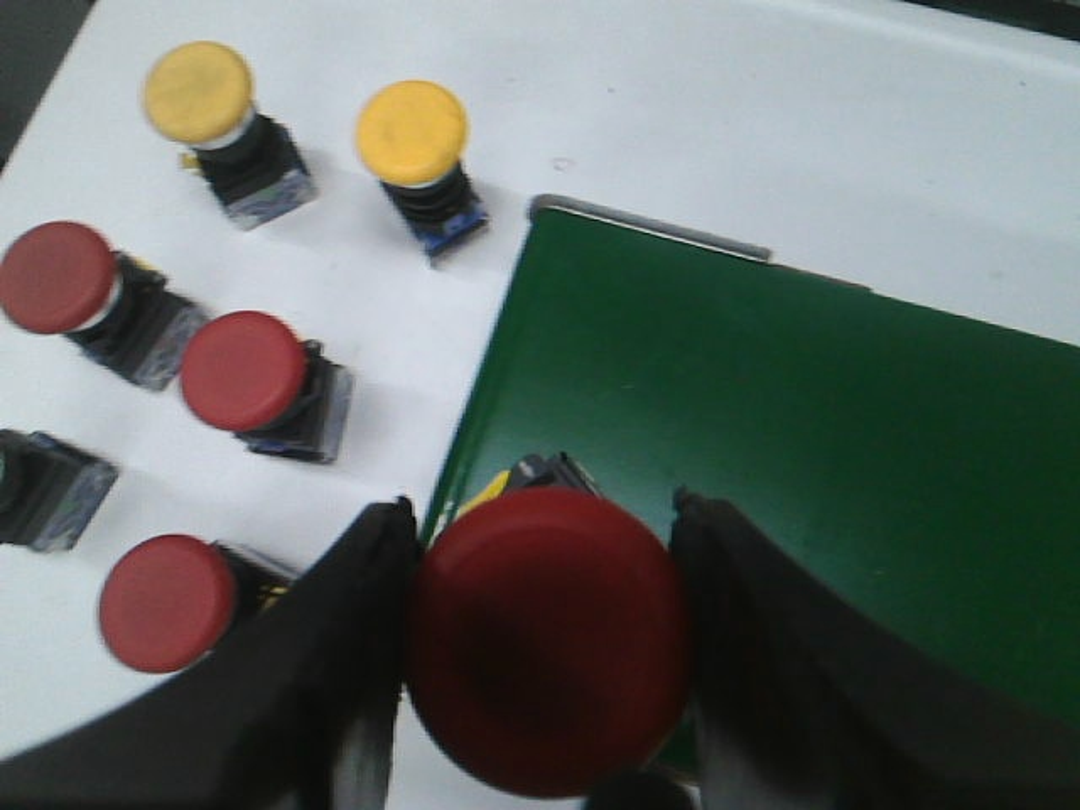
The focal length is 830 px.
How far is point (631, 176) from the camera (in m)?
0.347
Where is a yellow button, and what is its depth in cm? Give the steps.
Pixel: (414, 125)
Endpoints: (356, 133), (466, 133)
Apparent span = 466 − 356 = 110 px
Actual span ≈ 3.6 cm
Depth = focal length × actual span / apparent span = 830 × 3.6 / 110 = 27.2 cm
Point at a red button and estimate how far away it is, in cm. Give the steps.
Pixel: (549, 657)
Endpoints: (407, 642), (689, 642)
Apparent span = 689 − 407 = 282 px
Actual span ≈ 3.7 cm
Depth = focal length × actual span / apparent span = 830 × 3.7 / 282 = 10.9 cm
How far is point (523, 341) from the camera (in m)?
0.260
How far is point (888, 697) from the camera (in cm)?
6.9
